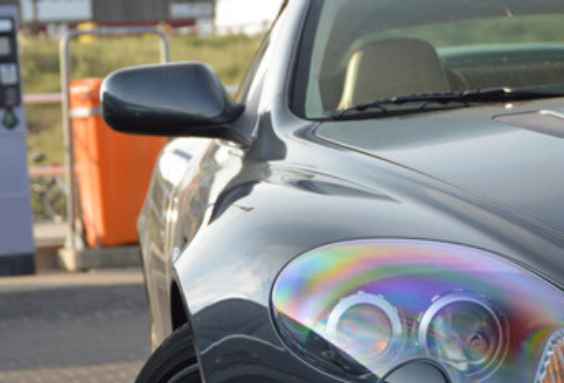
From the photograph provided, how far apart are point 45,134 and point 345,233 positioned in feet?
145

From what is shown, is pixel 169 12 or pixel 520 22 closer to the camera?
pixel 520 22

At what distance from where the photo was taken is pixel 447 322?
2.21 m

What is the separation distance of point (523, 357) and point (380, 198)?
1.61 feet

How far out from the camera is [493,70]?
363 centimetres

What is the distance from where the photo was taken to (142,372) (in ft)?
9.97

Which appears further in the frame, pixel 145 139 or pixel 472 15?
pixel 145 139

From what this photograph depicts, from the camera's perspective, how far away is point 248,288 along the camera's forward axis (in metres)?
2.50

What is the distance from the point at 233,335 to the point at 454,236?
388 mm

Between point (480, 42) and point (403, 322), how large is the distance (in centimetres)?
194

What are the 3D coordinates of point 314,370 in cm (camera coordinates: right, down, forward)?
(5, 26, 226)

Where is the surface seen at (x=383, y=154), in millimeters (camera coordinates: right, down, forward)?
(181, -66, 2790)

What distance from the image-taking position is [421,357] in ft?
7.13

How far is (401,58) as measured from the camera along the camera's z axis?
3.55 metres

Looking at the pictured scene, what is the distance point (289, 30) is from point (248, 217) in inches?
43.0

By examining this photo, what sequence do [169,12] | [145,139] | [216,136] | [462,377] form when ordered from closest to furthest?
[462,377] < [216,136] < [145,139] < [169,12]

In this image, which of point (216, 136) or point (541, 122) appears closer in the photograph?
point (541, 122)

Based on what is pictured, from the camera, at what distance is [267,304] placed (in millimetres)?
2411

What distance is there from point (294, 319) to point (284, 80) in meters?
1.27

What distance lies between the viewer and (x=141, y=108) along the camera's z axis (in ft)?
11.5

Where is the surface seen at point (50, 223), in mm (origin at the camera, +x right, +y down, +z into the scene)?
(-2164, 303, 14800)

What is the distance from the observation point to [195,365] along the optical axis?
2.78m

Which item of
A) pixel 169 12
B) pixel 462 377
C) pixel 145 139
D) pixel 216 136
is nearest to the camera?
pixel 462 377
